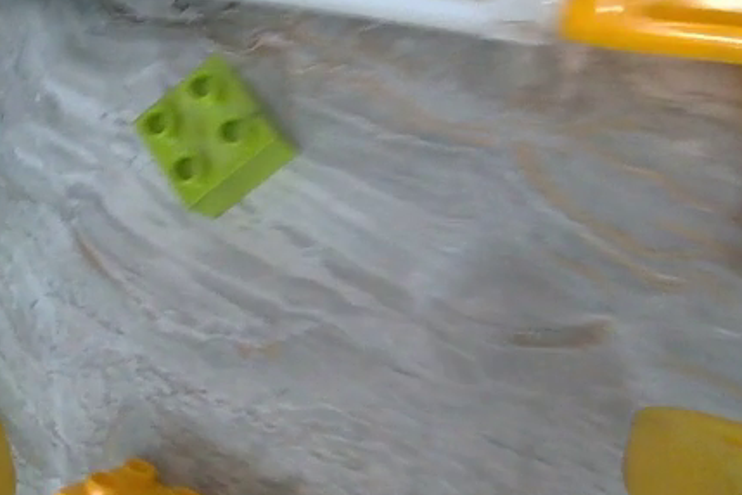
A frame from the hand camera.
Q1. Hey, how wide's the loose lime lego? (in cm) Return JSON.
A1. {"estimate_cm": 3.2}

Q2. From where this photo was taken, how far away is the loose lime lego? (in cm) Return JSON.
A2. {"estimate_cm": 18.1}

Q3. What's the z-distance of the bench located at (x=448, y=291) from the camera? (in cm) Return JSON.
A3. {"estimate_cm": 17.6}

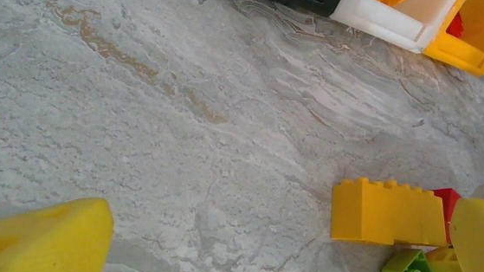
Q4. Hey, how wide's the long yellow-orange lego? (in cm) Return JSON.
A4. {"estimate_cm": 4.6}

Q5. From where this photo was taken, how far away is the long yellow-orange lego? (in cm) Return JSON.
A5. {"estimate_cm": 24.4}

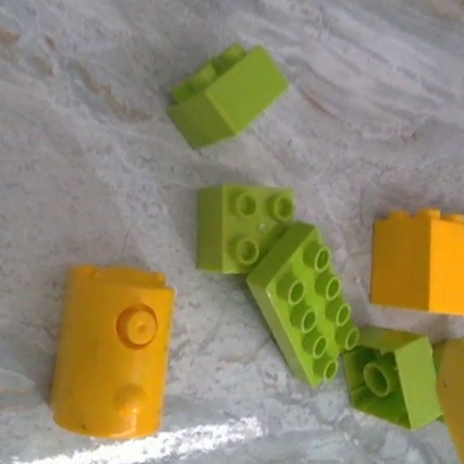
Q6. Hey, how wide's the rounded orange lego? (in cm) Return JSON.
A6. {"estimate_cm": 3.6}

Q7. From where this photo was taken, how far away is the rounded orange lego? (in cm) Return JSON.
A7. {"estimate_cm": 15.2}

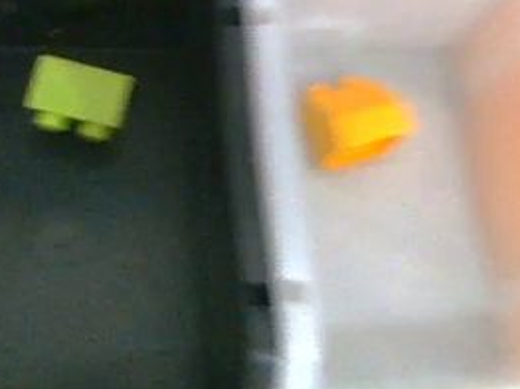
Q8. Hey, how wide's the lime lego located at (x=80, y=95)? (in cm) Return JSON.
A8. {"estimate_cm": 3.6}

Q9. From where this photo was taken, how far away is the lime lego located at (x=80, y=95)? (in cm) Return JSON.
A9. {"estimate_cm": 27.7}

